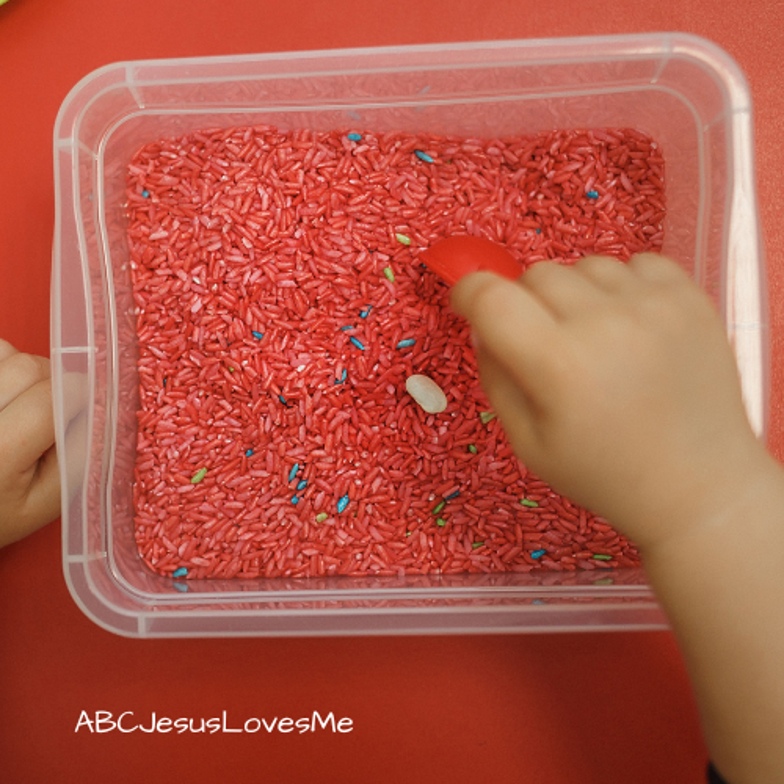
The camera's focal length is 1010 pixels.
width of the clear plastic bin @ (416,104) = 185 mm.
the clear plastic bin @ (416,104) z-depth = 293 mm.
